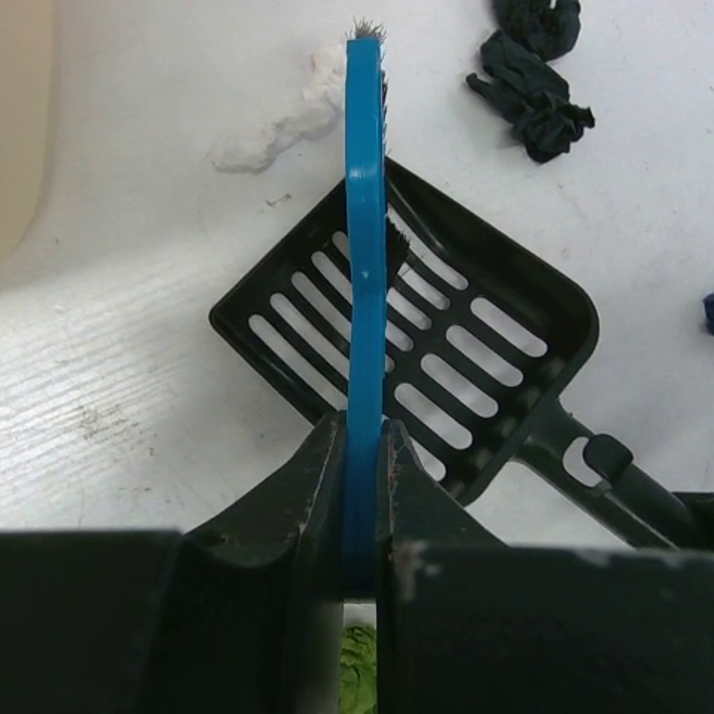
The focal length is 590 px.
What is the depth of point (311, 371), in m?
0.23
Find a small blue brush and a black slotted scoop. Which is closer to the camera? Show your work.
Small blue brush: pixel (365, 253), depth ≈ 14.1 cm
Black slotted scoop: pixel (426, 357), depth ≈ 23.6 cm
Depths: 14.1 < 23.6
Closer to the camera: small blue brush
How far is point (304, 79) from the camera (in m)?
0.23
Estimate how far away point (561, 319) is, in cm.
22.0
